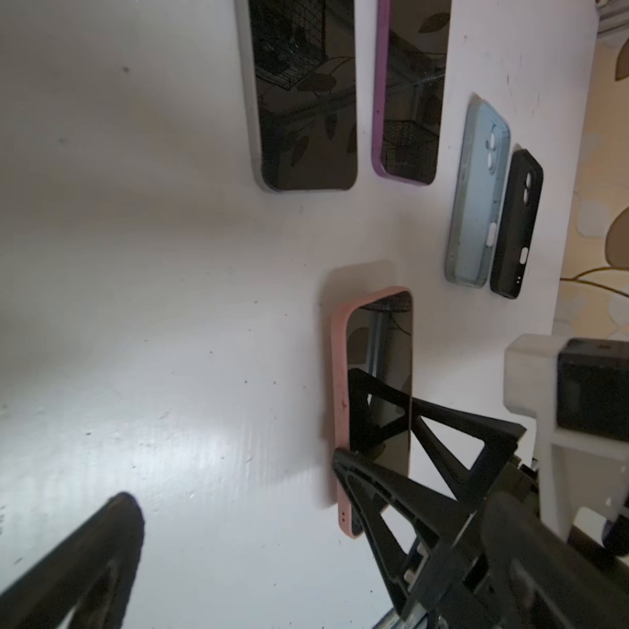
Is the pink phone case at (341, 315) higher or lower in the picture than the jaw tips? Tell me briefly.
The pink phone case at (341, 315) is higher in the picture.
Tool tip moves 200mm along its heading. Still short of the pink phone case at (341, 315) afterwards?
no
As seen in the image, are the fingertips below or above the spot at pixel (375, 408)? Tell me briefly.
The fingertips appear below the spot at pixel (375, 408) in the image.
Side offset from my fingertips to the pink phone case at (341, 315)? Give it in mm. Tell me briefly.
Around 18mm right.
